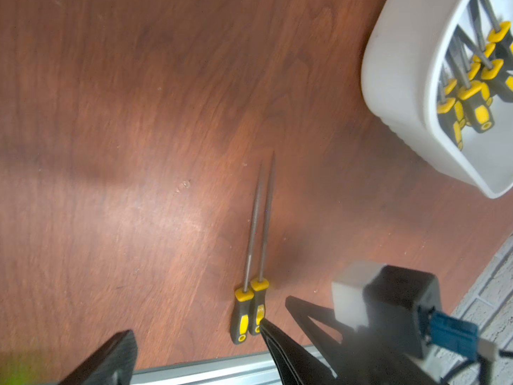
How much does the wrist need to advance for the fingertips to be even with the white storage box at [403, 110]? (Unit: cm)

About 10.8 cm

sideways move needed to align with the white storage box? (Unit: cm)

10.7 cm right

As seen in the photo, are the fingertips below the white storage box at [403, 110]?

Yes

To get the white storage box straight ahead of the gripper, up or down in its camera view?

Up

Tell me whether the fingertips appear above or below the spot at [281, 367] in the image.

Above

